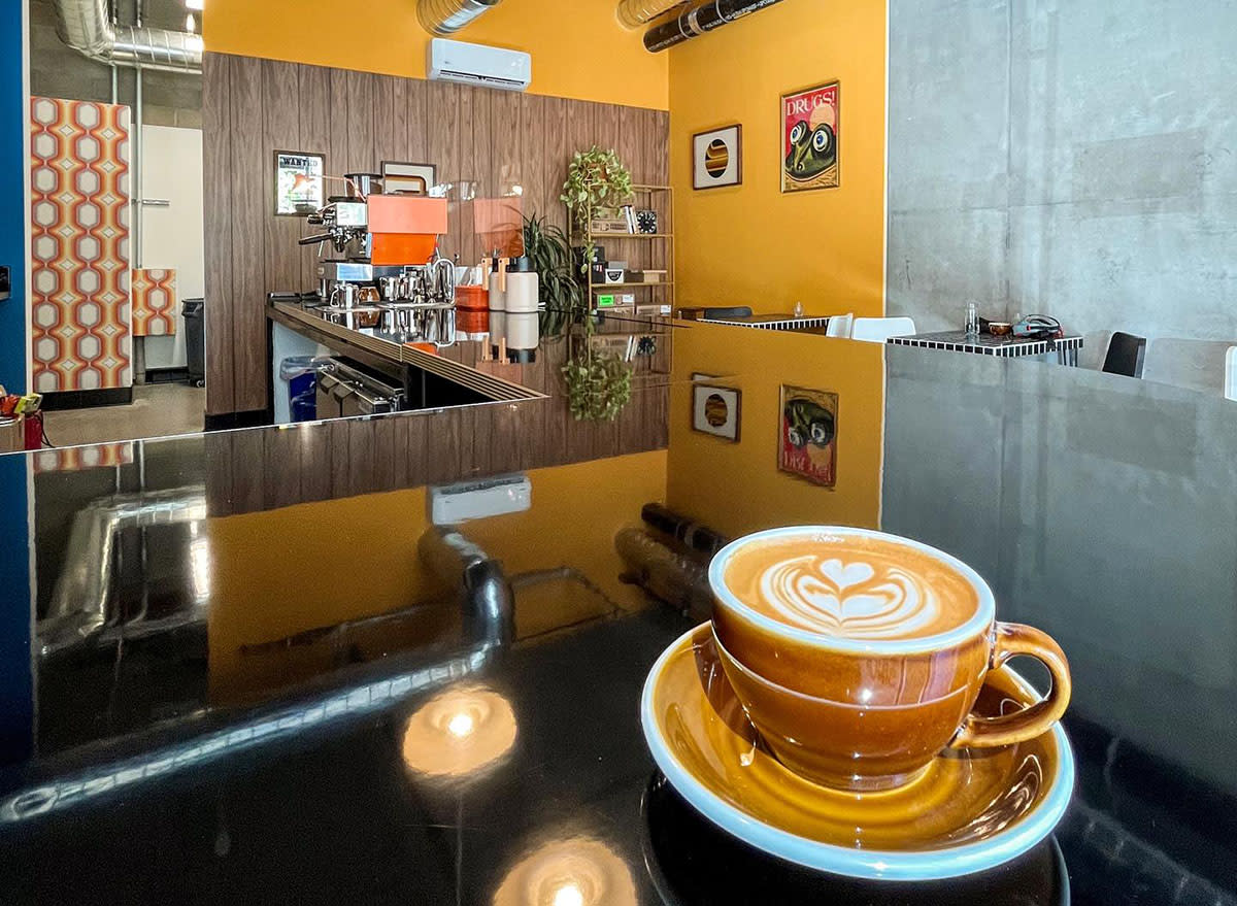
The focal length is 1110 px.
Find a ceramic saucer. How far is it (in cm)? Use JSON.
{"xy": [853, 824], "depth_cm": 40.3}
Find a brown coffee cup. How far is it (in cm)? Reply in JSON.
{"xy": [867, 652], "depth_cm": 39.0}
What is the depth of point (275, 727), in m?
0.457
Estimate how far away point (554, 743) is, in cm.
45.1
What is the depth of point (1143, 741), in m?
0.457
